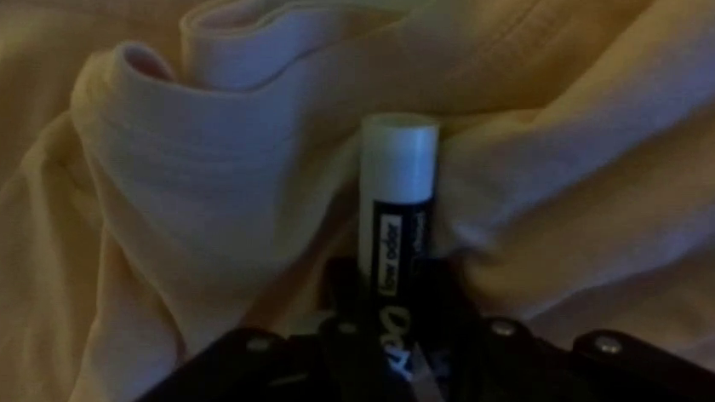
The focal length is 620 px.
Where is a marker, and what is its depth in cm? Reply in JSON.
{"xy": [399, 135], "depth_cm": 14.2}
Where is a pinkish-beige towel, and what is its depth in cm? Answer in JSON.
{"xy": [150, 101], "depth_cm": 14.6}
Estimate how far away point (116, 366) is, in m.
0.19
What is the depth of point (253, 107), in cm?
15.0
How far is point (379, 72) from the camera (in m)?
0.15
